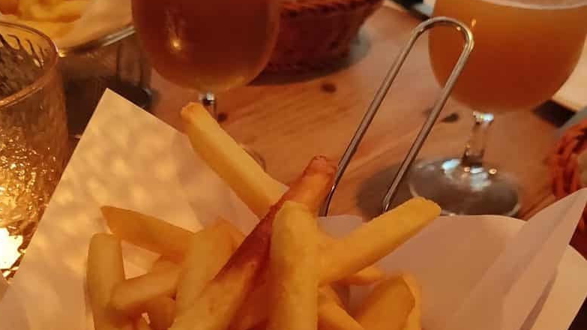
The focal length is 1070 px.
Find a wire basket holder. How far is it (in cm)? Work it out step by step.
Pixel: (385, 92)
Endpoints: (325, 215), (457, 20)
Apparent size = √((457 − 325)² + (215 − 20)²) = 235 px
True size ≈ 10.0 cm
Depth = focal length × true size ÷ apparent size = 1070 × 10.0 ÷ 235 = 45.5 cm
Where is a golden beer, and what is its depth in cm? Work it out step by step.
Pixel: (207, 28)
Endpoints: (133, 20), (276, 35)
Apparent size = √((276 − 133)² + (35 − 20)²) = 144 px
True size ≈ 6.9 cm
Depth = focal length × true size ÷ apparent size = 1070 × 6.9 ÷ 144 = 51.3 cm
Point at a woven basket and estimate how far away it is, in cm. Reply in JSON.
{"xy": [324, 26], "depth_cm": 62.8}
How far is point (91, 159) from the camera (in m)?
0.43
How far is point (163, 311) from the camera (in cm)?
39.5
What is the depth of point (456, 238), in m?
0.42
